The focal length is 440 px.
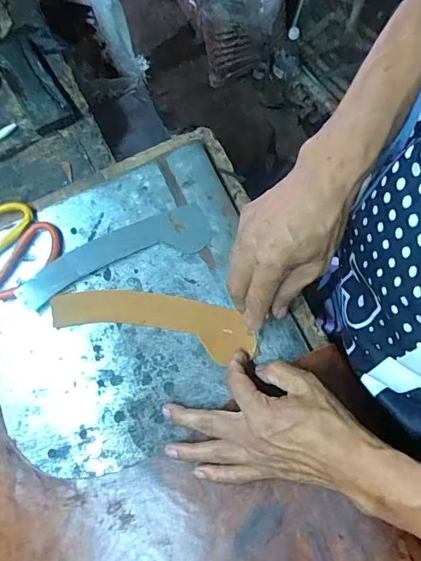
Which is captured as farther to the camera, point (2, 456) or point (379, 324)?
point (2, 456)

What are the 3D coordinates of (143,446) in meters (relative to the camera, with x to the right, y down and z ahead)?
(-0.060, 0.150, 0.401)

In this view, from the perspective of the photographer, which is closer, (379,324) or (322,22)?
(379,324)

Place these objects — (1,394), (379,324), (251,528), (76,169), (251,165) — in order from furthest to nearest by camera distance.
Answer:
(251,165) → (76,169) → (1,394) → (251,528) → (379,324)

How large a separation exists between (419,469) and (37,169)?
19.33 inches

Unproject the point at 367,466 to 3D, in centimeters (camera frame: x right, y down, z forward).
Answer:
(11.1, 13.1, 31.1)

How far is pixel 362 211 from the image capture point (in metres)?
0.34

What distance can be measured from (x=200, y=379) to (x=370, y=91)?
28.2 centimetres

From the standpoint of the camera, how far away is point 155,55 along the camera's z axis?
5.181 ft

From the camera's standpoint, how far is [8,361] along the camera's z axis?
431mm

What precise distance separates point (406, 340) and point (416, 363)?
0.02 meters

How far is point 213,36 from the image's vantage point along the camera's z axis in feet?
4.92

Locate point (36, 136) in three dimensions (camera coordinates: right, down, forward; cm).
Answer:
(-21.3, -17.6, 54.0)

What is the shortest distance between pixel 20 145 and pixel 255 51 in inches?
49.17

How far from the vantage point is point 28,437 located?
409 mm

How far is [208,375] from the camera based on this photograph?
415 mm

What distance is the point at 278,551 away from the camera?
368 mm

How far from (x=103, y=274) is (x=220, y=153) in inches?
7.18

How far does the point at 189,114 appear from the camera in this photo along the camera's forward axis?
1.60m

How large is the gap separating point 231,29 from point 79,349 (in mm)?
1420

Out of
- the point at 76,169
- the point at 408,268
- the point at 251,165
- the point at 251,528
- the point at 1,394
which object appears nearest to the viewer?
the point at 408,268

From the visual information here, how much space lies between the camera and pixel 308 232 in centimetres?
33.4
